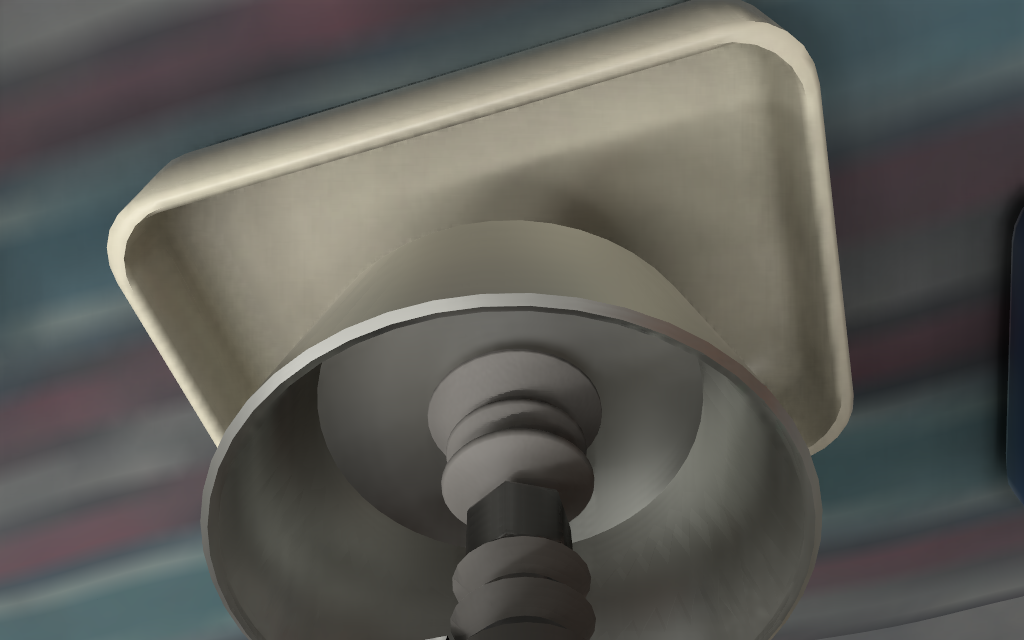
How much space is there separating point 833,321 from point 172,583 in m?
0.162

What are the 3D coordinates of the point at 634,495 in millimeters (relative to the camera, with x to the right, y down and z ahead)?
(19, 27, 132)

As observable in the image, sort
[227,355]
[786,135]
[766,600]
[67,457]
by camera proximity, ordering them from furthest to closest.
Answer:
[67,457]
[227,355]
[786,135]
[766,600]

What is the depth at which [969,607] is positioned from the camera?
0.695ft

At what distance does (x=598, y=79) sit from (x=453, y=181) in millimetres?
39

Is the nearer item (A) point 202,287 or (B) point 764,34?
(B) point 764,34

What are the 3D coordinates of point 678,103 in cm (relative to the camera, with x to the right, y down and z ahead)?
(2.8, -3.6, 14.2)

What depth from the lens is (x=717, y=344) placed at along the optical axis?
8.8 centimetres

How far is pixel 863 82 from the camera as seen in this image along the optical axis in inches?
5.68

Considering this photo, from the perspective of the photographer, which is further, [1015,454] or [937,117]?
[1015,454]

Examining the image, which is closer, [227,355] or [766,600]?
[766,600]

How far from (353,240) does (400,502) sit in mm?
49

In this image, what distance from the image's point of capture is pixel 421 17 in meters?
0.138

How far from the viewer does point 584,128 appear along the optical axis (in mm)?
144

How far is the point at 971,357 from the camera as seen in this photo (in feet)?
0.568

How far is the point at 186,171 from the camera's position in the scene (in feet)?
0.432

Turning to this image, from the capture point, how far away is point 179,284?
14.7 centimetres

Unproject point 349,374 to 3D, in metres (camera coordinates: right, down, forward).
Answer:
(-0.023, 0.008, 0.120)

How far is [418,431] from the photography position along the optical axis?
0.125m

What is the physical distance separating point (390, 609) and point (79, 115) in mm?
98

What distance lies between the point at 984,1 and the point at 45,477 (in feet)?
0.672

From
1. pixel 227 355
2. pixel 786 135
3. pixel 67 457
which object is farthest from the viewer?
pixel 67 457

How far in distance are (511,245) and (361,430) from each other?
0.141 feet
